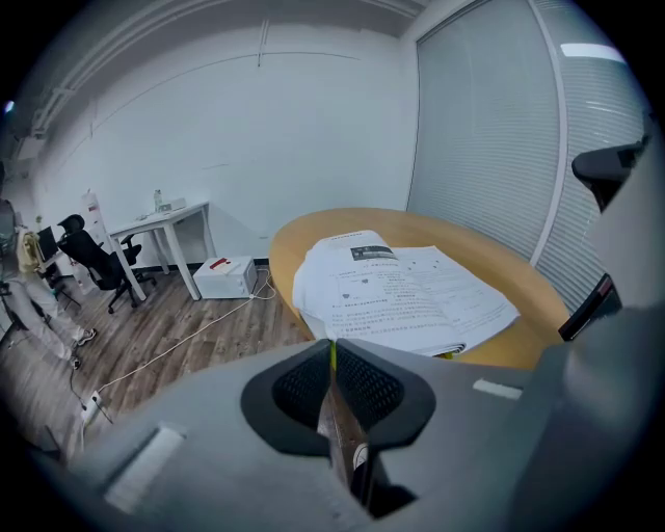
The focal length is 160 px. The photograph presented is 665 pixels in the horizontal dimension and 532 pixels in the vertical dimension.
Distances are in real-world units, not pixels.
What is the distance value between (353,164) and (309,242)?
133.8 cm

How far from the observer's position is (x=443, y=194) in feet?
3.028

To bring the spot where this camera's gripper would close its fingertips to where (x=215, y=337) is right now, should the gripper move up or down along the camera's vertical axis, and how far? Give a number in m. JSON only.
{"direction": "down", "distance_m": 0.453}

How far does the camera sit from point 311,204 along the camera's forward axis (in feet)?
4.846

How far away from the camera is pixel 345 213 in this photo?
0.693 meters

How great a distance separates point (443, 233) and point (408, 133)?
3.983ft

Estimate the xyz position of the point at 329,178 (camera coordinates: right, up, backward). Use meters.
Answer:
(-0.027, 0.809, -1.381)

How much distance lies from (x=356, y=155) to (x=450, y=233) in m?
1.206

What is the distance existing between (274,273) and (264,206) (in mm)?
1392

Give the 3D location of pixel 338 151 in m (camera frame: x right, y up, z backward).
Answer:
(0.050, 1.034, -1.263)

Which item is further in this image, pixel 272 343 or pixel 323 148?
pixel 323 148

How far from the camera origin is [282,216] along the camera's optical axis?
4.869 ft

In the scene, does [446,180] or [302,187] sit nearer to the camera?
[446,180]

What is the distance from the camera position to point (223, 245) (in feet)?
4.892

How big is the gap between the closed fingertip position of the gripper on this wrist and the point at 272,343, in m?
0.982

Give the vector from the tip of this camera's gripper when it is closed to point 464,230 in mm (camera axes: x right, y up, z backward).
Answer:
(636, 215, -512)

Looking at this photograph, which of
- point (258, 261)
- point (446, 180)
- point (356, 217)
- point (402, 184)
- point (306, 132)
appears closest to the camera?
point (356, 217)

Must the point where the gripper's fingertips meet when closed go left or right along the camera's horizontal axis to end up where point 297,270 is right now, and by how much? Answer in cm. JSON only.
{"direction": "left", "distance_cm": 6.8}

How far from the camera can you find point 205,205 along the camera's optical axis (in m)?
1.233

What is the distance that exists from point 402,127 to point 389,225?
139.0cm

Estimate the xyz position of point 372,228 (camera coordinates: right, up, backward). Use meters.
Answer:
(0.133, 0.118, -0.507)

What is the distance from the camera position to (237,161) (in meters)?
1.140

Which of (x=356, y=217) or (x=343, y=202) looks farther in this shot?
(x=343, y=202)

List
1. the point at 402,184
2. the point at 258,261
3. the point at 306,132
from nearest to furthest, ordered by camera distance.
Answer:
the point at 306,132 → the point at 402,184 → the point at 258,261

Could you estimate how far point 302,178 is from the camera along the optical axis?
134.1 centimetres

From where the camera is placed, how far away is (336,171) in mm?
1358

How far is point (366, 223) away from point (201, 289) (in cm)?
139.6
